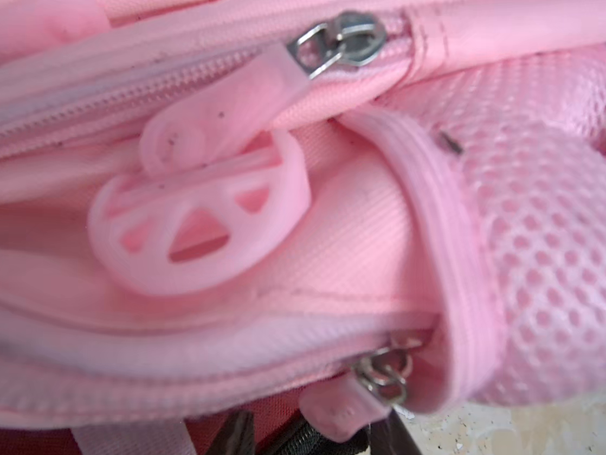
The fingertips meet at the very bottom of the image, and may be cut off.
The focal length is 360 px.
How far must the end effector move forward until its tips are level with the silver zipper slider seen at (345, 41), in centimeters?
1.8 cm.

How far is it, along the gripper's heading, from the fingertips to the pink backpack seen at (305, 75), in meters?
0.012 m.

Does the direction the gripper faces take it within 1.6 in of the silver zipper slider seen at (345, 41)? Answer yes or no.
No.

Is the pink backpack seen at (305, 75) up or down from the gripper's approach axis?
Up.

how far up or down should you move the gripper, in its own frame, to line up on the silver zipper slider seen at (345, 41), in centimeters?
8.6 cm up.

